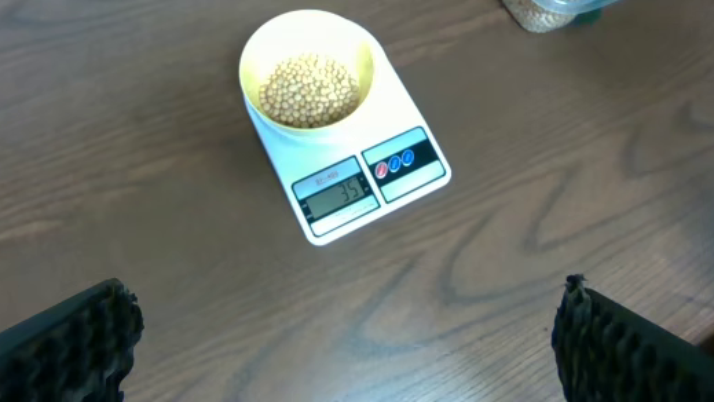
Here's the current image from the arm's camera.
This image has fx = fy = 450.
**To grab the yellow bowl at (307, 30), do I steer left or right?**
Left.

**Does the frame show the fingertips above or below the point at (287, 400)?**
Above.

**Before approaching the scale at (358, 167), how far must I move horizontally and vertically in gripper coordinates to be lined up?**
7 millimeters to the right, then 125 millimeters down.

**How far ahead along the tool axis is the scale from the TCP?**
304 millimeters.

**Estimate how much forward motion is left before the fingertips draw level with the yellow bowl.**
353 millimeters.

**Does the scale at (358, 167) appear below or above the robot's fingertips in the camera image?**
Above.

